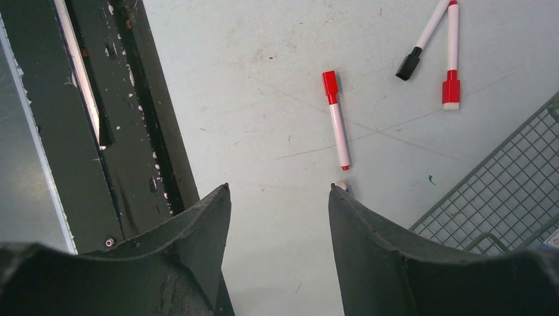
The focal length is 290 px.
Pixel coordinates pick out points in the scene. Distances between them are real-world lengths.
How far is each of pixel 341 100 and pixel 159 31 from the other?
213 mm

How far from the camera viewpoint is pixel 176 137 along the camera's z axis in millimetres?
316

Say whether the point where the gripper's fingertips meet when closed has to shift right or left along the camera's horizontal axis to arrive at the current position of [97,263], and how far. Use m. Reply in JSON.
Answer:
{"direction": "left", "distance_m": 0.026}

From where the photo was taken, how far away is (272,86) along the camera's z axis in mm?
308

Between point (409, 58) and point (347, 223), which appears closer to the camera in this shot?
point (347, 223)

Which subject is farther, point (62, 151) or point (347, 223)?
point (62, 151)

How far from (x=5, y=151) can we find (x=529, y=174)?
0.58 metres

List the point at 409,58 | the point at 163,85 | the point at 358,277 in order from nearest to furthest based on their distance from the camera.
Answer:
the point at 358,277 → the point at 409,58 → the point at 163,85

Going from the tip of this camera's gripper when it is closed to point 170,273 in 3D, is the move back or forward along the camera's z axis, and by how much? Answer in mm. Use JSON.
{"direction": "back", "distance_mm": 83}

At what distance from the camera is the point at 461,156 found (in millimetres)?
305

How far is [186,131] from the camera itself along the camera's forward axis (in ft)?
1.03

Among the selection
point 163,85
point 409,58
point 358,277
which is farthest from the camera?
point 163,85

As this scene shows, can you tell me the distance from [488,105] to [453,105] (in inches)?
1.74

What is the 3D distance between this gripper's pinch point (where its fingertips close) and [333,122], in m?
0.17

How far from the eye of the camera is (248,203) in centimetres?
31.7

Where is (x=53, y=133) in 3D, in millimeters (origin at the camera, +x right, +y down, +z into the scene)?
(-255, -27, 313)

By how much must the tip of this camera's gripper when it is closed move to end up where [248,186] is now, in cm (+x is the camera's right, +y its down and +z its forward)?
(-3.6, 1.5, 16.6)

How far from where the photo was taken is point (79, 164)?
1.031 feet

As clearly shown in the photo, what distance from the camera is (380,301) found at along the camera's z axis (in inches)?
2.87

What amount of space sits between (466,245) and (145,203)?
1.173 ft

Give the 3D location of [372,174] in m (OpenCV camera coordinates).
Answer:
(0.098, 0.018, 0.310)

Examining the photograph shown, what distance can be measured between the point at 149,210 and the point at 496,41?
1.369 ft

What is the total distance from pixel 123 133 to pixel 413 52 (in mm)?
323

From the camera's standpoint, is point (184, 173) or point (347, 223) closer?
point (347, 223)

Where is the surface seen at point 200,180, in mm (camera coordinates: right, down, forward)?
(-90, 24, 317)

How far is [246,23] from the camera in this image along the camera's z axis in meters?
0.30

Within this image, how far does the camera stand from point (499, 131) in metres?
0.30
